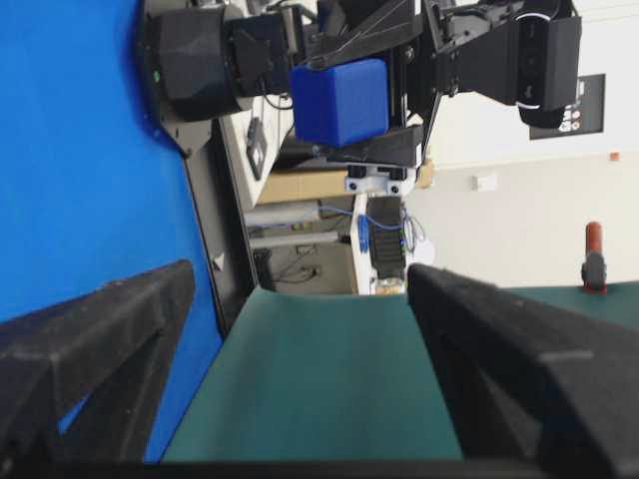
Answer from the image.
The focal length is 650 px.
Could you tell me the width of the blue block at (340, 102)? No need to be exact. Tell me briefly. About 0.05 m.
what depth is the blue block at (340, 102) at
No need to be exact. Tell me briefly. 0.34 m, roughly.
